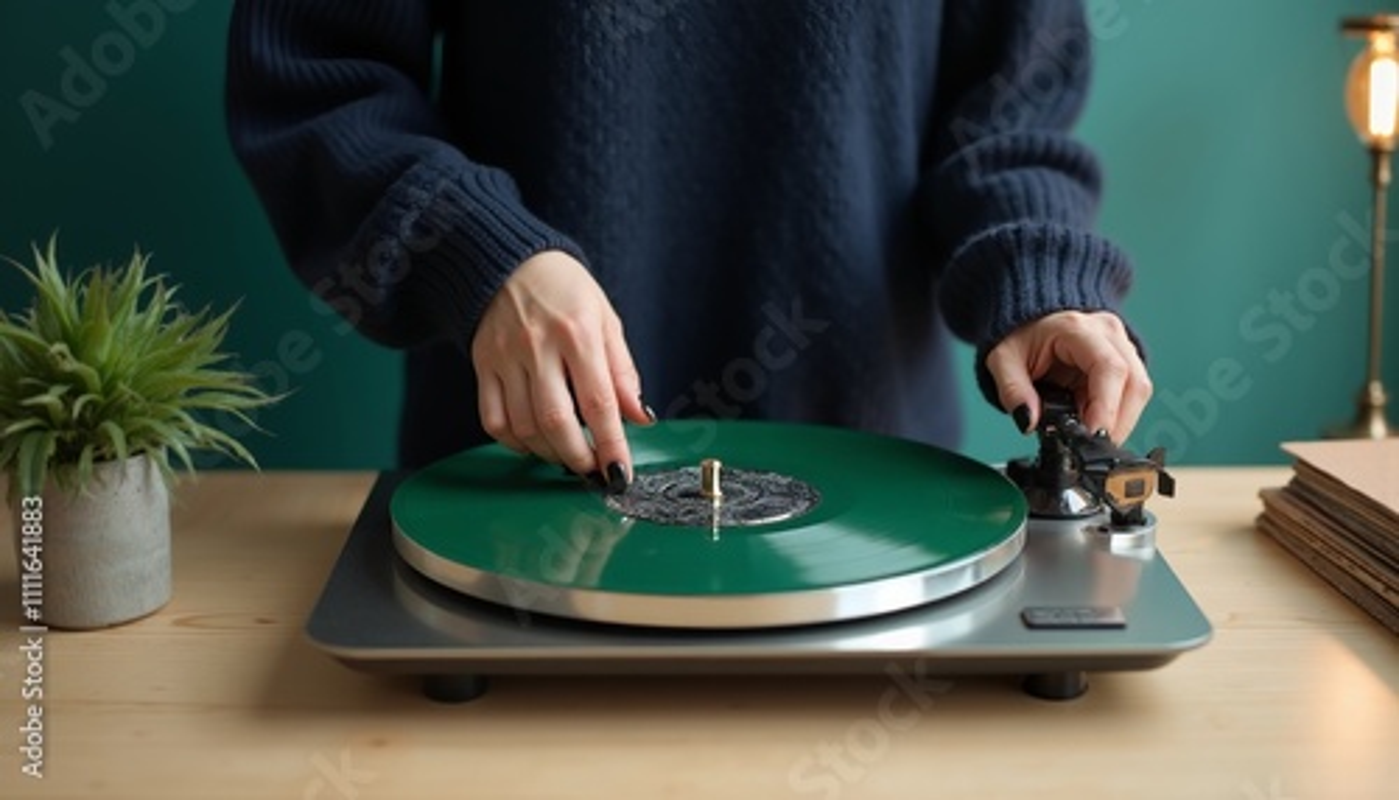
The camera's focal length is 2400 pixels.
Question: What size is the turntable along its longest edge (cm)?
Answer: 37.9

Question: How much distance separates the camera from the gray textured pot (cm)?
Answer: 117.0

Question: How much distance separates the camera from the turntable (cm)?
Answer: 108.3

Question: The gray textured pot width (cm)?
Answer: 7.7

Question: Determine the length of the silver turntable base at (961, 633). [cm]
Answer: 39.8

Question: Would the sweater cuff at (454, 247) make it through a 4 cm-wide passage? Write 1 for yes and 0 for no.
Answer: 0

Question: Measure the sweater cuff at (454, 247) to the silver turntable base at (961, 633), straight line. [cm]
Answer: 37.7

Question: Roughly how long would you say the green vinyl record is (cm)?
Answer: 29.6

